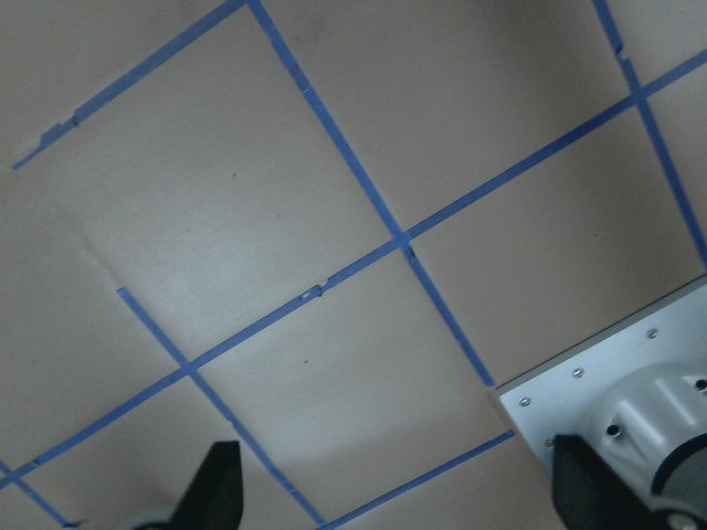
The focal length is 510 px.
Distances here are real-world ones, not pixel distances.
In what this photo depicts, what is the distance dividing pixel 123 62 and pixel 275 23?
0.129 metres

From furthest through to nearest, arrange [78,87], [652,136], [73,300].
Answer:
[73,300]
[652,136]
[78,87]

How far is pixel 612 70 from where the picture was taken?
1.421 feet

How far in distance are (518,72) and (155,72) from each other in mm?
302

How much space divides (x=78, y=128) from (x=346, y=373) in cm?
33.1

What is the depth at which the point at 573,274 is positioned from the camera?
0.494 meters

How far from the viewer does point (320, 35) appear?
41.7cm

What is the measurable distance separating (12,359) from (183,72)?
12.99 inches

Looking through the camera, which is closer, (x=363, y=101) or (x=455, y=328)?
(x=363, y=101)

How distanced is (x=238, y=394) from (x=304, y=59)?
32.9 cm

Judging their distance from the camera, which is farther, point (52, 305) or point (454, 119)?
point (52, 305)

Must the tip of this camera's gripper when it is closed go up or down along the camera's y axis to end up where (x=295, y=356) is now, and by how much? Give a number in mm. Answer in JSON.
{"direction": "down", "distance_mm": 33}

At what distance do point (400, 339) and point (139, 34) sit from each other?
1.158ft

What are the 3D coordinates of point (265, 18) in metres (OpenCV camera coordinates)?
(-0.072, -0.198, 0.412)

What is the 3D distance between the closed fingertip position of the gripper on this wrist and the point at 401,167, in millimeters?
329

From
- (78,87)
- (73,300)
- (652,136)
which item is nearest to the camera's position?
(78,87)

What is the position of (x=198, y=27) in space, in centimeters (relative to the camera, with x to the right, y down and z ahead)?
(-12.6, -19.1, 41.2)

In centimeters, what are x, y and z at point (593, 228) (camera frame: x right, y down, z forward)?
(22.2, -3.5, 47.9)

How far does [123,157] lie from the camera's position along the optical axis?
0.444 meters

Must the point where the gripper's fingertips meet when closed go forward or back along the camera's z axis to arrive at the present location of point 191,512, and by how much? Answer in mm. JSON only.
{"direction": "back", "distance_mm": 49}

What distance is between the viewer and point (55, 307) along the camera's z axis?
48.7cm

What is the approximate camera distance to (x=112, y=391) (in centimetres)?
52.0

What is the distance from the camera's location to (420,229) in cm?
47.4

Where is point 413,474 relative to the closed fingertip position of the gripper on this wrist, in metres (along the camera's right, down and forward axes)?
(0.052, 0.173, 0.406)

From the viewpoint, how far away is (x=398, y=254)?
0.481 m

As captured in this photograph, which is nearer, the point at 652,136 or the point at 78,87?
the point at 78,87

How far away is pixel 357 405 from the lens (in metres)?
0.535
